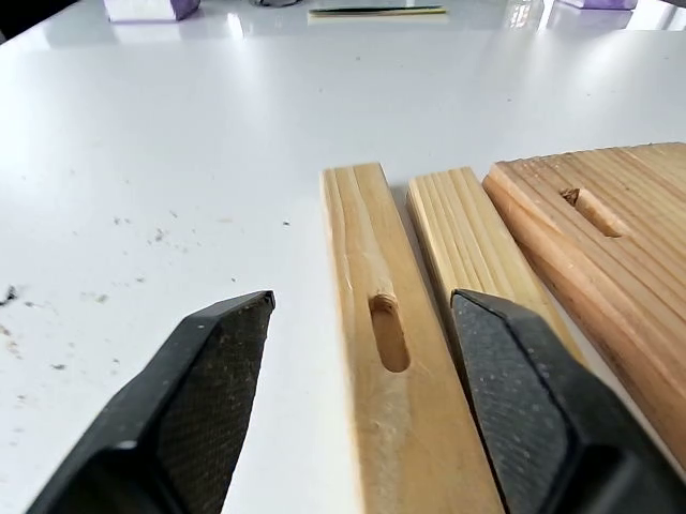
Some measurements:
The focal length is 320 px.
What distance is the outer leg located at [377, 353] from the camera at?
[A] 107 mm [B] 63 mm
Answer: [A]
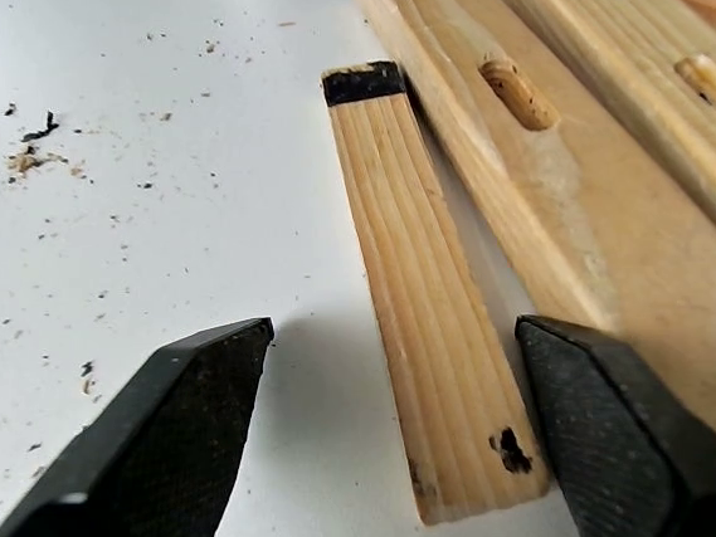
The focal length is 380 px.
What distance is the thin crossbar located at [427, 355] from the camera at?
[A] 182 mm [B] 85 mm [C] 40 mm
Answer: [B]
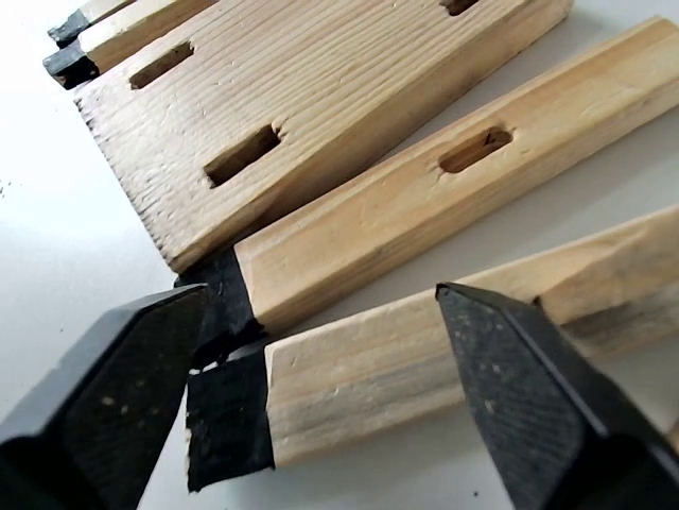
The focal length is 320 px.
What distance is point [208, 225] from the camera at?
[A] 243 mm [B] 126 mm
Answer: [B]
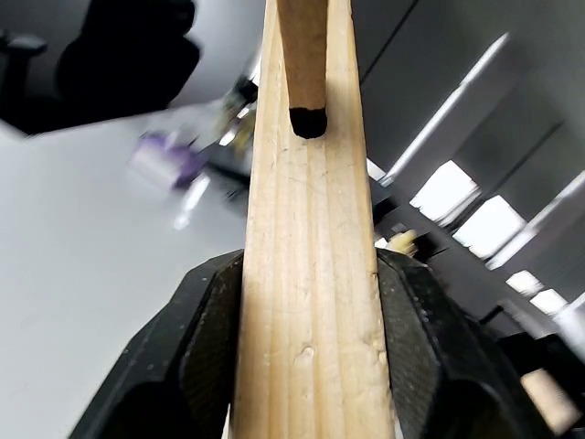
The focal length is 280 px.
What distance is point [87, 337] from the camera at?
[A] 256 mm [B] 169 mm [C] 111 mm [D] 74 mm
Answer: [A]
